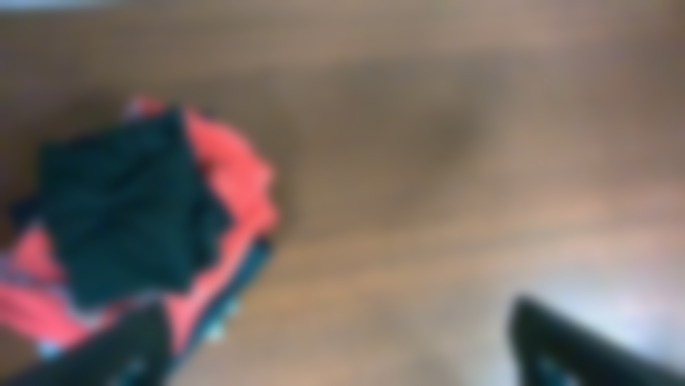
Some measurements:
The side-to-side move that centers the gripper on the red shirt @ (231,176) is 0.120 meters left.
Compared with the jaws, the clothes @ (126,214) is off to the left.
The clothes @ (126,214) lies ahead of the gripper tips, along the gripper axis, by 0.203 meters.
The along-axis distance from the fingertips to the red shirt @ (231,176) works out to 0.270 meters.
